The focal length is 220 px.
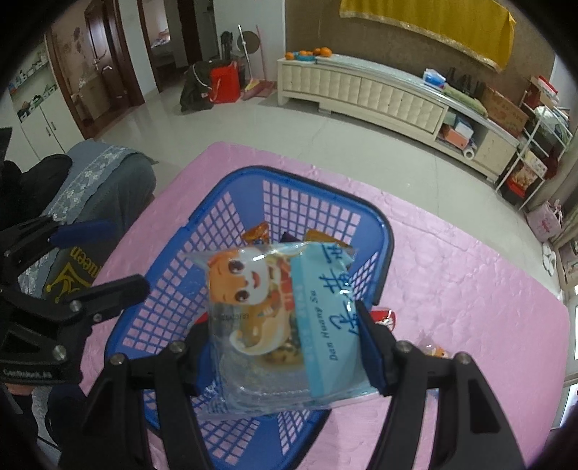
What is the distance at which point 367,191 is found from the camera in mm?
365

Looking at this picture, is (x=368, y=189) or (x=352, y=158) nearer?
(x=368, y=189)

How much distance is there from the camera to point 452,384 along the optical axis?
0.175 ft

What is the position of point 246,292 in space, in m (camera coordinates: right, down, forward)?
(-0.021, 0.021, 0.103)

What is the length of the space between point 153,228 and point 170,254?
217 mm

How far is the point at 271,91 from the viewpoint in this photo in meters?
1.447

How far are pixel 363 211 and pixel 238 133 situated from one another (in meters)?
1.231

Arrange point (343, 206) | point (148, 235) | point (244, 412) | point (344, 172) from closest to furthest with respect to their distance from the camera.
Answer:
point (244, 412) → point (343, 206) → point (148, 235) → point (344, 172)

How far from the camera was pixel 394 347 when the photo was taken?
0.076m

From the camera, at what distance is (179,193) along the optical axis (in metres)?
0.366

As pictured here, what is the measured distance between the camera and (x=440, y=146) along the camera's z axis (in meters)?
1.045

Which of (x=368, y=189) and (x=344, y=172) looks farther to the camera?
(x=344, y=172)

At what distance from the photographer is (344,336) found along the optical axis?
94 mm

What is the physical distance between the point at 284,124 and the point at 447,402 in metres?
1.398

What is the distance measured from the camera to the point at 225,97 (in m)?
1.357

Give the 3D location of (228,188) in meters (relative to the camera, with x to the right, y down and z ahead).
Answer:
(-0.061, -0.057, 0.203)

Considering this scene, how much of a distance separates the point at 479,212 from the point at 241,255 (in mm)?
1361
